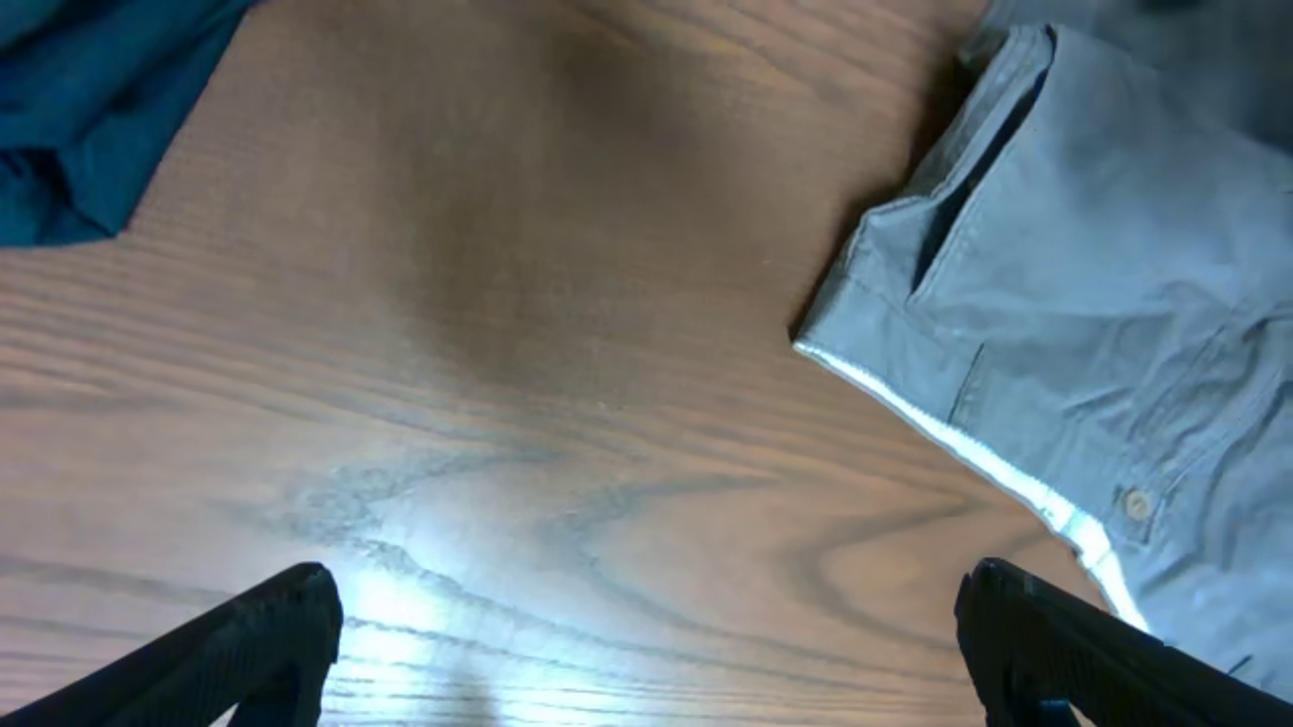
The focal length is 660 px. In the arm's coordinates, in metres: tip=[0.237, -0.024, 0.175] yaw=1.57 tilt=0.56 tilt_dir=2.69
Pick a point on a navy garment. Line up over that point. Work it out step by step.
Navy garment: at (110, 61)
Spot straight below the gripper: (531, 461)
Gap right in the picture: about -0.147 m
Gap up in the picture: about 0.141 m
Picture right, in the arm's axes = (cos(yaw), sin(yaw)) = (cos(1.57), sin(1.57)) = (0.001, 1.000)
Picture up, in the arm's axes = (-sin(yaw), cos(yaw)) = (-1.000, 0.001)
Move = gap right * picture right + gap up * picture up = -0.147 * (0.001, 1.000) + 0.141 * (-1.000, 0.001) = (-0.141, -0.147) m
Target = tip + move = (0.237, -0.024) + (-0.141, -0.147) = (0.096, -0.171) m
Distance to move = sqrt((-0.141)^2 + (-0.147)^2) = 0.204 m
Already lined up (within 0.02 m)? 0.204 >= 0.02, so no
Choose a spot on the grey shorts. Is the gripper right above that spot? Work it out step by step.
Grey shorts: at (1053, 305)
Spot straight below the gripper: (531, 461)
Gap right in the picture: about 0.265 m
Gap up in the picture: about 0.075 m
Picture right, in the arm's axes = (cos(yaw), sin(yaw)) = (cos(1.57), sin(1.57)) = (0.001, 1.000)
Picture up, in the arm's axes = (-sin(yaw), cos(yaw)) = (-1.000, 0.001)
Move = gap right * picture right + gap up * picture up = 0.265 * (0.001, 1.000) + 0.075 * (-1.000, 0.001) = (-0.075, 0.265) m
Target = tip + move = (0.237, -0.024) + (-0.075, 0.265) = (0.162, 0.241) m
Distance to move = sqrt((-0.075)^2 + 0.265^2) = 0.275 m
Lined up (within 0.02 m)? 0.275 >= 0.02, so no
